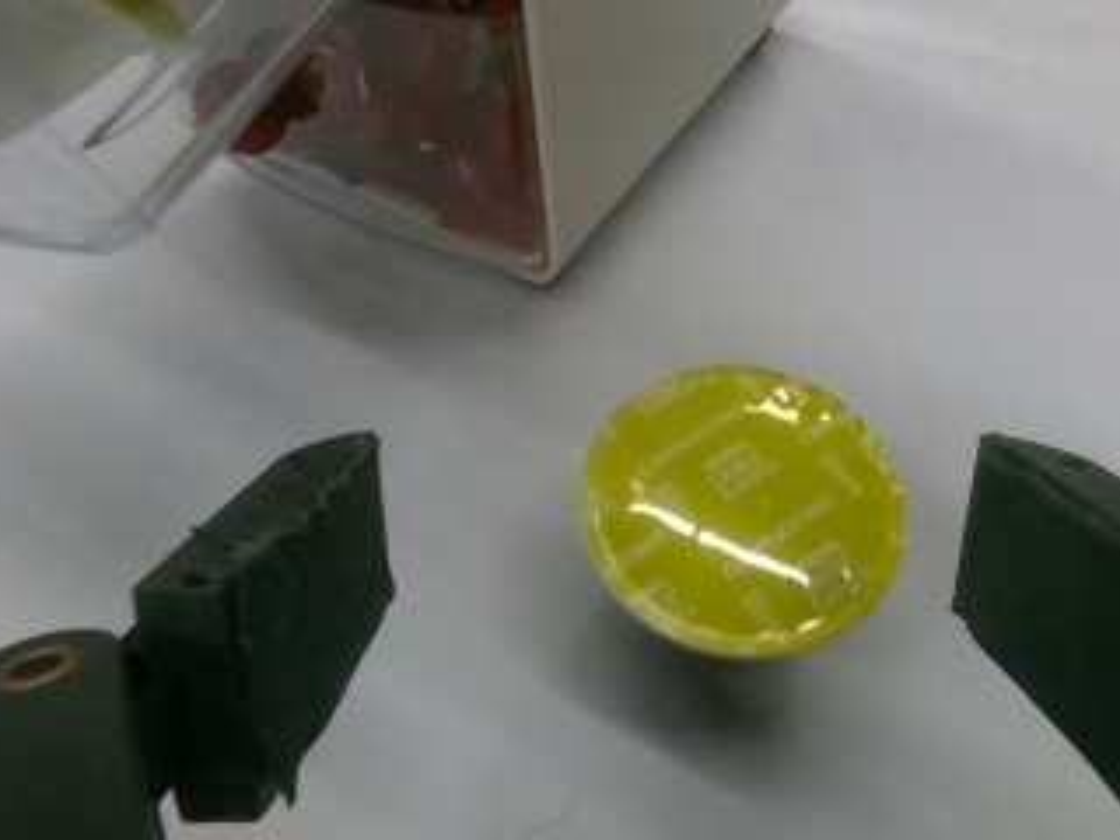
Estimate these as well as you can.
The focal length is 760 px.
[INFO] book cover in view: False
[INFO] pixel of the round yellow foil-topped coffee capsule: [743, 509]
